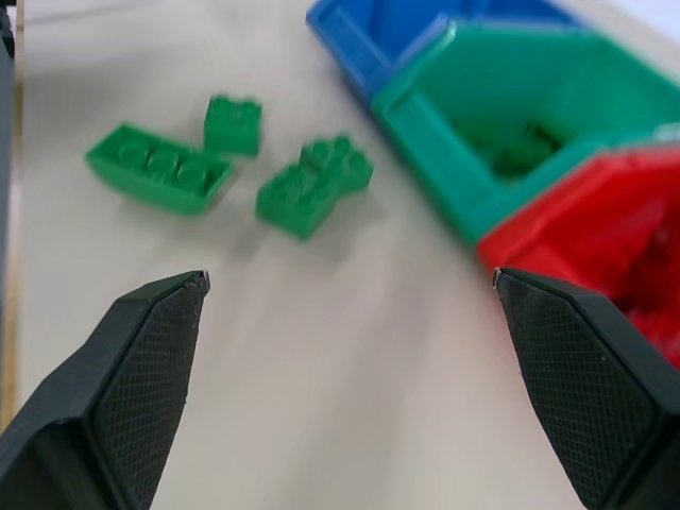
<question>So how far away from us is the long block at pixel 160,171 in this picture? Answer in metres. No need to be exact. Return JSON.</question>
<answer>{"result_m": 0.20}</answer>
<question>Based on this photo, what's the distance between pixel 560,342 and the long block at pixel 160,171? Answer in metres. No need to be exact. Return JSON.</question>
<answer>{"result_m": 0.18}</answer>
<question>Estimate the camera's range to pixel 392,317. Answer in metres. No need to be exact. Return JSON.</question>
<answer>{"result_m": 0.20}</answer>
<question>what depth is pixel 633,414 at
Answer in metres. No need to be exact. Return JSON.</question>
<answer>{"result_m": 0.06}</answer>
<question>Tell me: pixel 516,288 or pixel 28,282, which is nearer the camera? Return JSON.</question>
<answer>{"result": "pixel 516,288"}</answer>
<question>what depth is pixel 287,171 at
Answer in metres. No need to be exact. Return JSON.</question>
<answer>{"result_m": 0.22}</answer>
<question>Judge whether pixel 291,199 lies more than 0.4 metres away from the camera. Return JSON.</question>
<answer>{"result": false}</answer>
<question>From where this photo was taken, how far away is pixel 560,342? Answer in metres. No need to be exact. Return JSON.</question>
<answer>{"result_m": 0.08}</answer>
